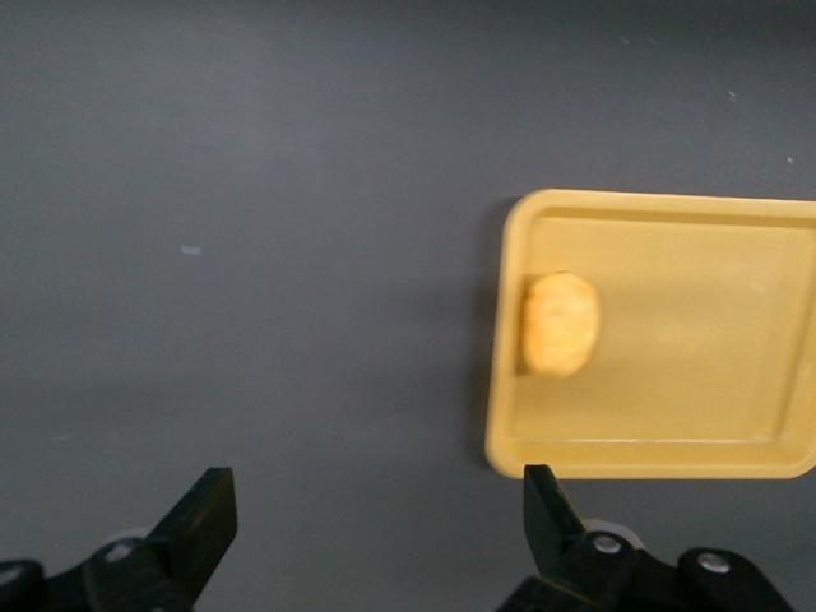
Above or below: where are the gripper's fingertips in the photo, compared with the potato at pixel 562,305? below
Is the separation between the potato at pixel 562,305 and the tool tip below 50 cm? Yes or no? yes
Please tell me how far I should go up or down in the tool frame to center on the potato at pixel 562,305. up: 4.6 cm
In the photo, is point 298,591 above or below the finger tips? below
